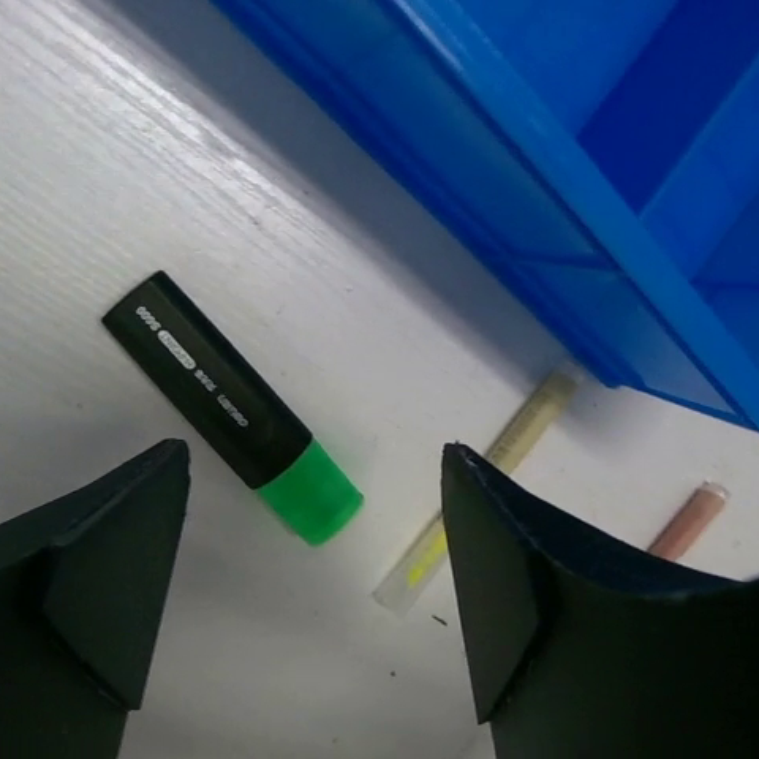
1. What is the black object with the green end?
It is a highlighter with a green cap.
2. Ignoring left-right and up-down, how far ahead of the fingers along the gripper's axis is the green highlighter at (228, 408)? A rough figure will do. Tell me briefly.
About 4 cm.
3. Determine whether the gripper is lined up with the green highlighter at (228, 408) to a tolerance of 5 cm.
Yes
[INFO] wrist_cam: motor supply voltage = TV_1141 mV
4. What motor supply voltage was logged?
TV_1141 mV
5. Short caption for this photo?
Pens beside a blue bin
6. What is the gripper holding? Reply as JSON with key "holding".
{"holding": null}
